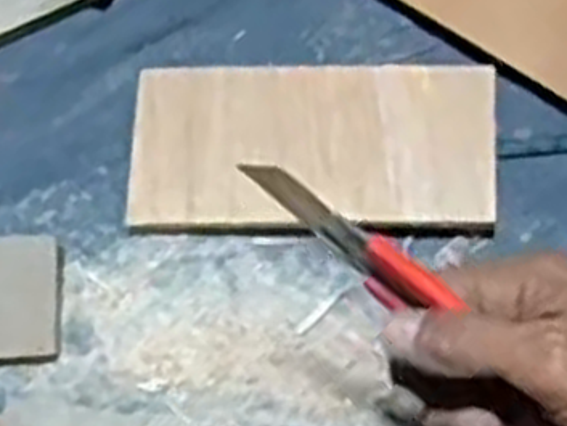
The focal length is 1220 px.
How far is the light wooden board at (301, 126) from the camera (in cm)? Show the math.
Opposite edges: (131, 148), (495, 148)
Real size ~ 17.2 cm
Size in pixels = 495 - 131 = 364 px
Depth = focal length * real size / size in pixels = 1220 * 17.2 / 364 = 57.6 cm
